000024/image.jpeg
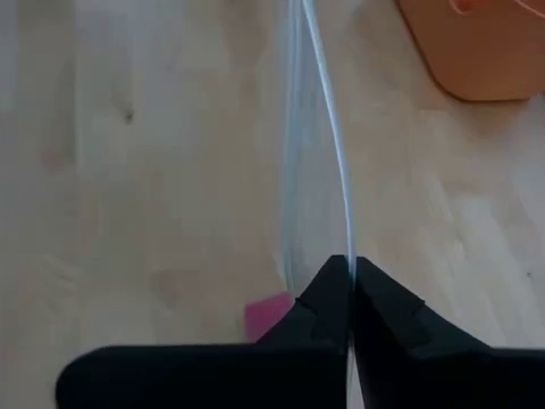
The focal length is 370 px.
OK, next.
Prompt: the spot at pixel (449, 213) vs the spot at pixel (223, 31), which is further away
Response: spot at pixel (223, 31)

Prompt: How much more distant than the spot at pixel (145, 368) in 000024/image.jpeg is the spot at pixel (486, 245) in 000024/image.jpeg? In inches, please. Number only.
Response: 11

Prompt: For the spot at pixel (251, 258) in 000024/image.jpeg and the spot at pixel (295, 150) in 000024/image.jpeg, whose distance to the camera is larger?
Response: spot at pixel (295, 150) in 000024/image.jpeg

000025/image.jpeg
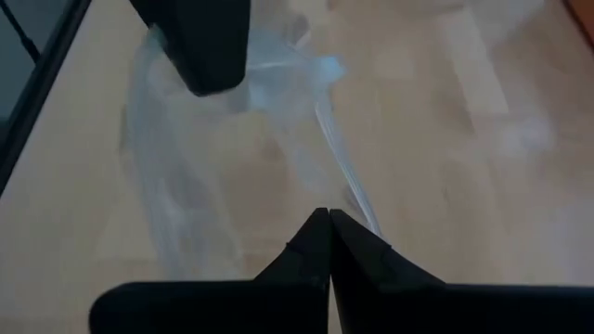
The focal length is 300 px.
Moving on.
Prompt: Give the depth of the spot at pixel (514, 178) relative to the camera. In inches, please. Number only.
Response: 10

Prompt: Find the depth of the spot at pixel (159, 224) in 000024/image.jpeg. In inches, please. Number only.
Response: 11

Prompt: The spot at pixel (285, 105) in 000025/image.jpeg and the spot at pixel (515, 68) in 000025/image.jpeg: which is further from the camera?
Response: spot at pixel (515, 68) in 000025/image.jpeg

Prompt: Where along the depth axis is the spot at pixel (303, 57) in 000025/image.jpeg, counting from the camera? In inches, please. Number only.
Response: 12

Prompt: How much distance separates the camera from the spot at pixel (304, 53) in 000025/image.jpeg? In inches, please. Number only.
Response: 12

